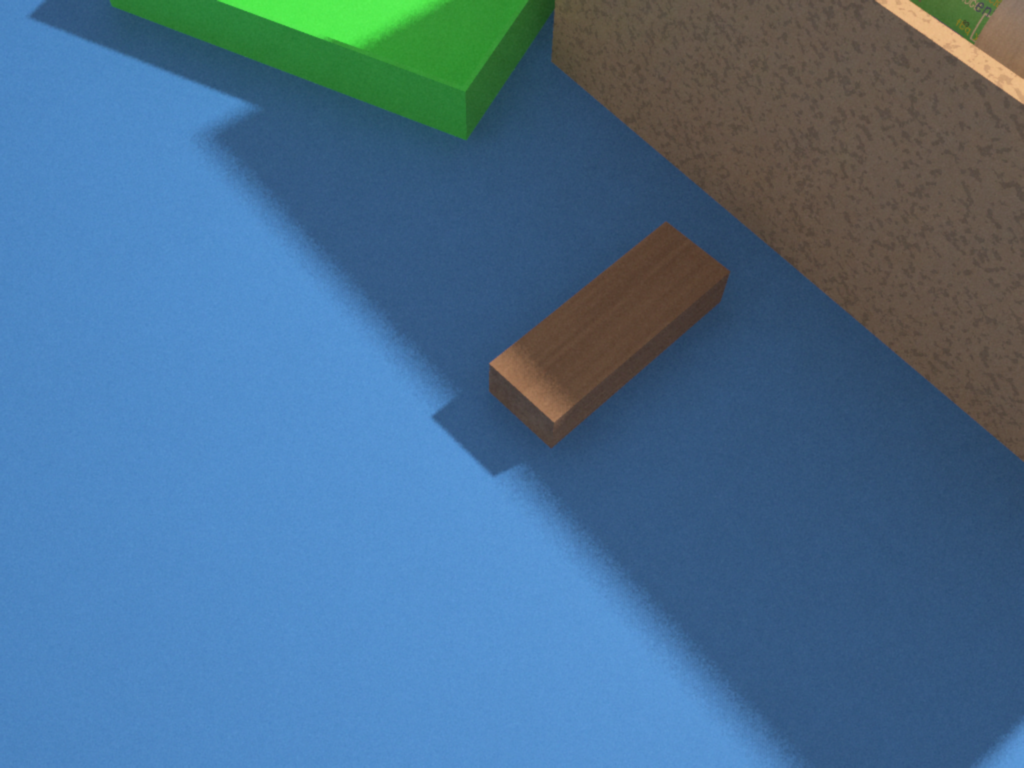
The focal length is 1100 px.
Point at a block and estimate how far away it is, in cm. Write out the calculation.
Location: (607, 333)
Edge pixels: (512, 412), (701, 249)
Apparent size = sqrt((701 - 512)^2 + (412 - 249)^2) = 250 px
Actual size ≈ 9.1 cm
Distance = focal length * actual size / apparent size = 1100 * 9.1 / 250 = 40.0 cm
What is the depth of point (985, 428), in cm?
38.1
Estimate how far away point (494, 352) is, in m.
0.39
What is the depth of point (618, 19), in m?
0.41
